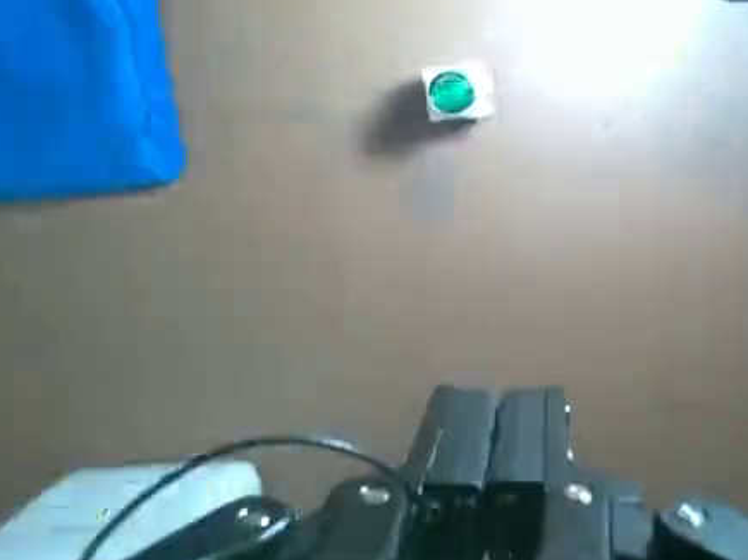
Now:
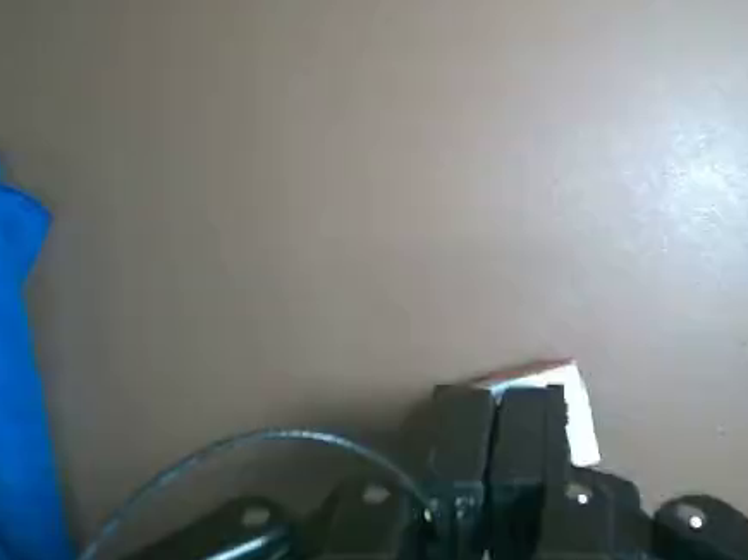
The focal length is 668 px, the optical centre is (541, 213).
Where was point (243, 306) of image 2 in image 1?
[288, 9]
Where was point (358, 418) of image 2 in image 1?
[354, 87]
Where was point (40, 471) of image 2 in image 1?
[162, 93]
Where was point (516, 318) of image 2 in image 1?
[455, 37]
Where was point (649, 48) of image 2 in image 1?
out of view
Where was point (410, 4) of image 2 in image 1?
out of view
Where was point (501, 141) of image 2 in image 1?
out of view
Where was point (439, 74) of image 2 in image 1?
out of view
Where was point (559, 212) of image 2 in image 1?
out of view
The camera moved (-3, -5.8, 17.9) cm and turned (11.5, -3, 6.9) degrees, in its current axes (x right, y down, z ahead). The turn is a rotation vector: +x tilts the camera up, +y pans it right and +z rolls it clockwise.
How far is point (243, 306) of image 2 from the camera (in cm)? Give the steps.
In image 1: (288, 9)
Lens distortion: small
Without the rotation = (288, 9) rotated by (-11.5, 3, -6.9) degrees = (322, 179)
Parallax in y = 179 - 306 = -127 px
Pixels from centre = 179 - 213 = -34 px
Depth = (focal length * move down - pixels from centre * move ahead) / parallax = (668 * (-5.8) - (-34) * 17.9) / (-127) = (-3874.4 - (-608.6)) / (-127) = -3265.8 / (-127) = 25.7 cm
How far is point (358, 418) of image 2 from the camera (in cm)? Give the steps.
In image 1: (354, 87)
Lens distortion: small
Without the rotation = (354, 87) rotated by (-11.5, 3, -6.9) degrees = (388, 244)
Parallax in y = 244 - 418 = -174 px
Pixels from centre = 244 - 213 = 31 px
Depth = (focal length * move down - pixels from centre * move ahead) / parallax = (668 * (-5.8) - 31 * 17.9) / (-174) = (-3874.4 - 554.9) / (-174) = -4429.3 / (-174) = 25.5 cm
